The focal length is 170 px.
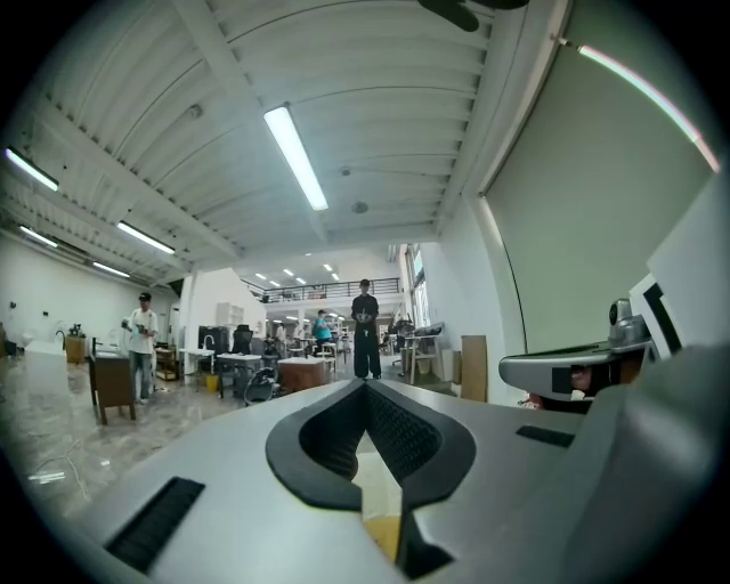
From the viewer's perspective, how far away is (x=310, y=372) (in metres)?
2.211

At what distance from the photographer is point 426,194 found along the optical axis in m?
2.105

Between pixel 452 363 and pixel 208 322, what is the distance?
220.41 inches

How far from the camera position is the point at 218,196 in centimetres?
169.5

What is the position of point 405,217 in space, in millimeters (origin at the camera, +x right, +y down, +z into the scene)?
(642, -1226, 2607)

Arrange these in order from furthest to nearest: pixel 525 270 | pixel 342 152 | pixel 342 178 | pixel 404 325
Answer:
pixel 404 325
pixel 342 178
pixel 342 152
pixel 525 270

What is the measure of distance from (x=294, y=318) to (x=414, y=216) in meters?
4.401

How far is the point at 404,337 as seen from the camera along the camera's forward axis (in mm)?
2824

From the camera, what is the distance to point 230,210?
1995mm

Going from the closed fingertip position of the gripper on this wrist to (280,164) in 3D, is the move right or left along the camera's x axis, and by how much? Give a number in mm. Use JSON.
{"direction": "left", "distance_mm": 925}

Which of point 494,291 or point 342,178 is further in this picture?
point 342,178

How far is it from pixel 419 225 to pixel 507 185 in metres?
1.630

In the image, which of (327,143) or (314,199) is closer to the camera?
(327,143)

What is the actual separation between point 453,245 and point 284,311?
481.3cm

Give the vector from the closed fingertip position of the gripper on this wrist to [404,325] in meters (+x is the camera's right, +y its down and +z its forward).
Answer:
(0.889, 0.690, 3.786)

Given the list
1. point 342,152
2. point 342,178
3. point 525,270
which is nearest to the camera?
point 525,270

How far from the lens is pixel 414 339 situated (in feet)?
8.430

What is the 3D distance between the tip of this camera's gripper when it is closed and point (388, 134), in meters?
1.970

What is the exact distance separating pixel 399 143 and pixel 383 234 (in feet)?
5.009

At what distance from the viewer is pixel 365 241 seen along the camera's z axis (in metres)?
2.836

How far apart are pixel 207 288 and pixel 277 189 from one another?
145.77 inches

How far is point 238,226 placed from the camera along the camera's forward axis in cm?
237.9

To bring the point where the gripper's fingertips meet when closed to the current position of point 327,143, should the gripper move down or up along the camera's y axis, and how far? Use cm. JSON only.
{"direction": "up", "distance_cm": 151.0}

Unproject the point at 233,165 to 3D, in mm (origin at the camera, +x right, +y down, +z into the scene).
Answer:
(-1440, -1394, 1350)

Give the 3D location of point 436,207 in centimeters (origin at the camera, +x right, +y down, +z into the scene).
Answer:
(107.0, -131.0, 234.9)

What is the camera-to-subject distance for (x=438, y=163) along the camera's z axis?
1.606m

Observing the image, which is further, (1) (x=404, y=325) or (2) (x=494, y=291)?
(1) (x=404, y=325)
